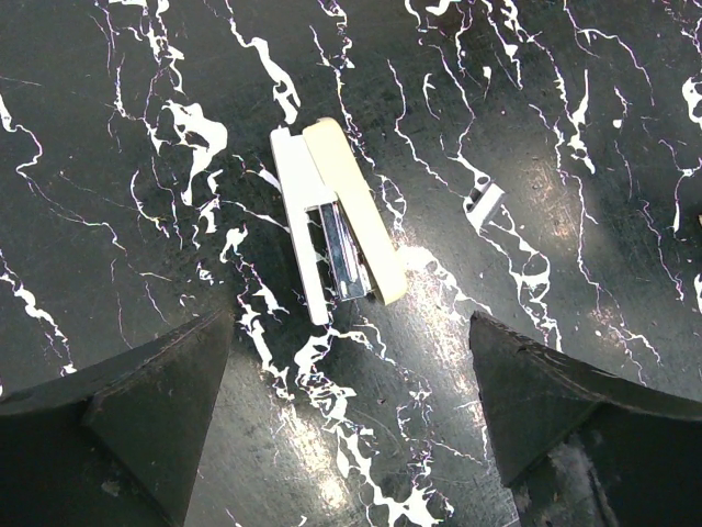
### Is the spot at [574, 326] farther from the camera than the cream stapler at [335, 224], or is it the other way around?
The spot at [574, 326]

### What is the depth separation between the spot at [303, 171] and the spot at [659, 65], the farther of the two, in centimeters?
5.3 centimeters

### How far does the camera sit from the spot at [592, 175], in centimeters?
26.6 centimeters

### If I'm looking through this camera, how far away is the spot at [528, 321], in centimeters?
26.2 centimeters

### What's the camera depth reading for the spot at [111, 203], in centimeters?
23.4 centimeters

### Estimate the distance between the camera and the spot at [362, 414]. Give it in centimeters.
25.1 centimeters

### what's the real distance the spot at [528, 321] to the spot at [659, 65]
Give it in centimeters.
18.6 centimeters

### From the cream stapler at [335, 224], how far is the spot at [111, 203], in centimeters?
12.5 centimeters

